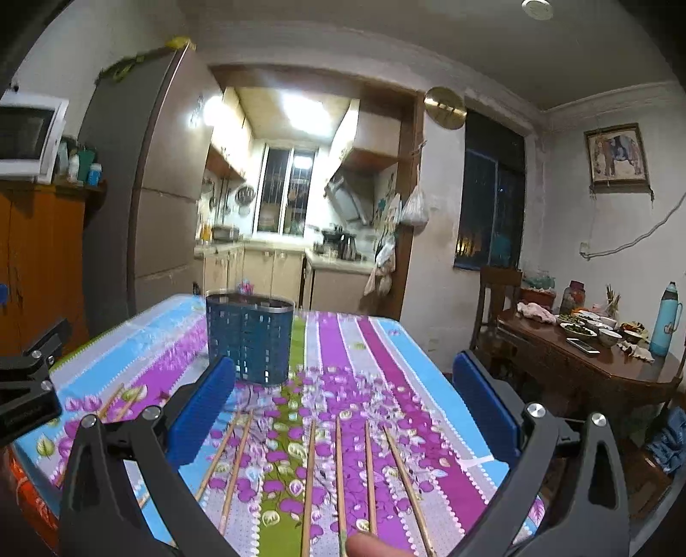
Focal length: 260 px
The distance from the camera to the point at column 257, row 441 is 0.28 m.
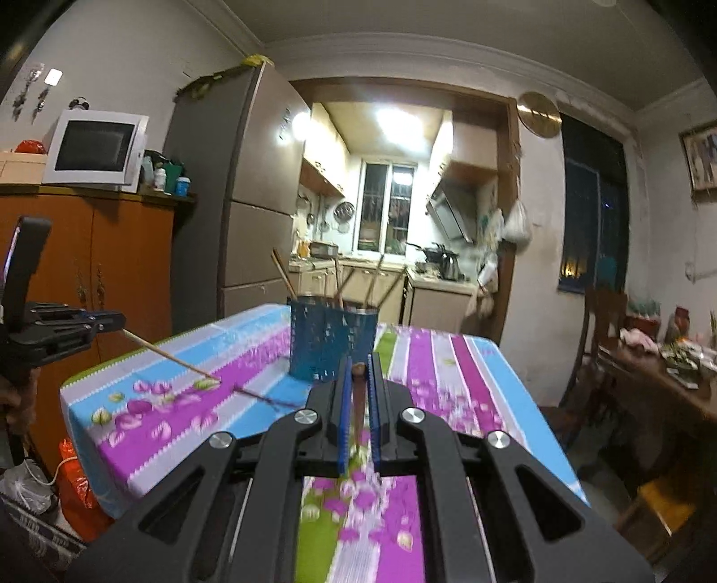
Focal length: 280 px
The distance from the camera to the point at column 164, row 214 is 0.87 m.
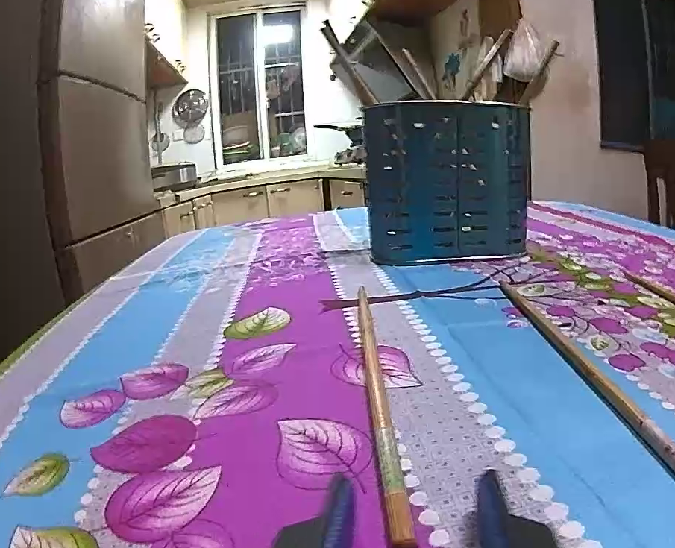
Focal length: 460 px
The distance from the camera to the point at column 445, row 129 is 0.37 m.
